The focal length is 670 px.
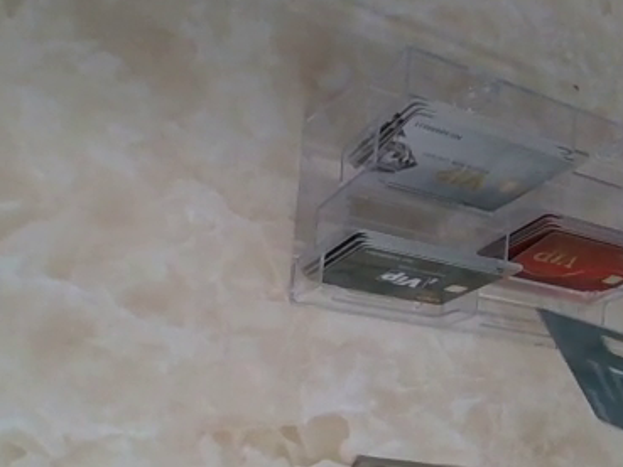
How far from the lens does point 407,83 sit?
41.7 cm

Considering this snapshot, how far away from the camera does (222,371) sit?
0.324 metres

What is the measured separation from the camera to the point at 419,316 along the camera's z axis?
15.15 inches

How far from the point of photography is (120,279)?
309 millimetres

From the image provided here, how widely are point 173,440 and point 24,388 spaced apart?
2.83 inches

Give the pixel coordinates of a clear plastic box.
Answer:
(498,186)

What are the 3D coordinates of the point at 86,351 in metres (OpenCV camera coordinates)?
(-0.102, 0.054, 0.295)

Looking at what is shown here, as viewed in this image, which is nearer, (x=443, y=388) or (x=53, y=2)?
(x=53, y=2)

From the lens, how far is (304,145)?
1.221 feet

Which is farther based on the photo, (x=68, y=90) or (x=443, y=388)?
(x=443, y=388)

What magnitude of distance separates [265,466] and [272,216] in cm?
12.8

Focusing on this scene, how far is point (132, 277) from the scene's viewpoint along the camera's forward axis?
1.024ft

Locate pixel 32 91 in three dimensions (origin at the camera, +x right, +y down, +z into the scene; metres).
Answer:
(-0.131, -0.067, 0.307)

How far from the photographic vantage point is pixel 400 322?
379 millimetres

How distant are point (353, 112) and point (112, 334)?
0.189 m

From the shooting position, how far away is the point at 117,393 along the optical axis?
0.977 ft

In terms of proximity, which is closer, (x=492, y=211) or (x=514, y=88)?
(x=492, y=211)

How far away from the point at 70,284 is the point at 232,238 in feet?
0.276
